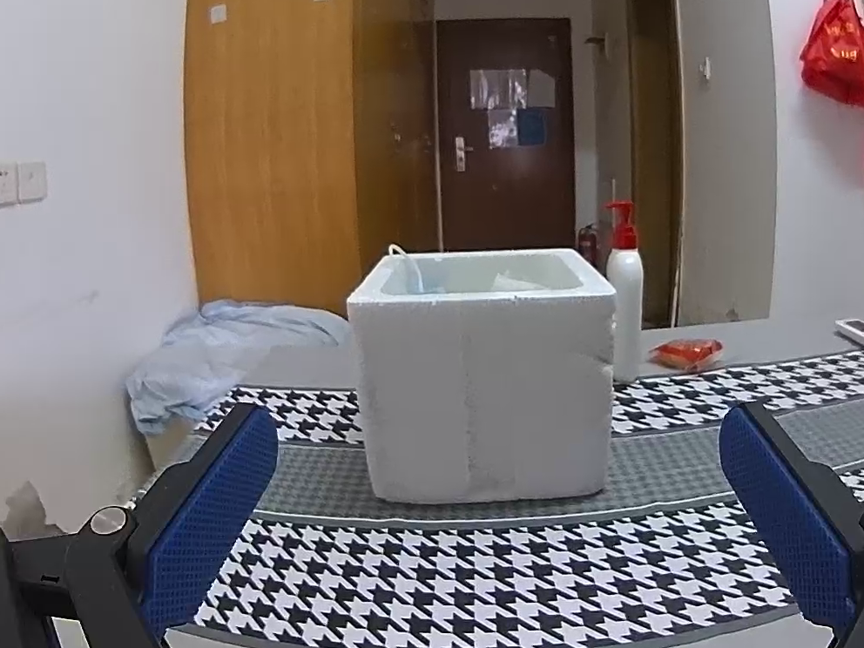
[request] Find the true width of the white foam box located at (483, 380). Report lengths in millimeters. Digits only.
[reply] 174
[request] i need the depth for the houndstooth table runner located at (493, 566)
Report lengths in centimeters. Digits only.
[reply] 30.0
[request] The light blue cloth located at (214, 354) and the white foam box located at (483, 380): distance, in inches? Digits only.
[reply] 47.6
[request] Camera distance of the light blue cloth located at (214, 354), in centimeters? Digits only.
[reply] 127.7
